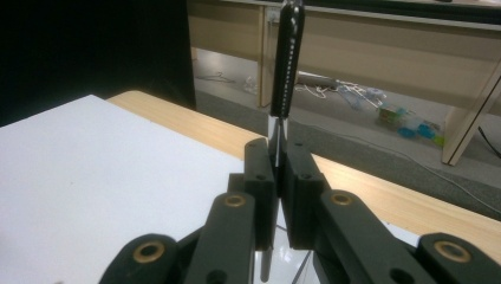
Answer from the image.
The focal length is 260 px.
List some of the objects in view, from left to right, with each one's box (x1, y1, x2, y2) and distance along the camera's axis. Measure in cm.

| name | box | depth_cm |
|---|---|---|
| white board | [0, 96, 243, 284] | 33.6 |
| white cable | [294, 84, 328, 99] | 206.4 |

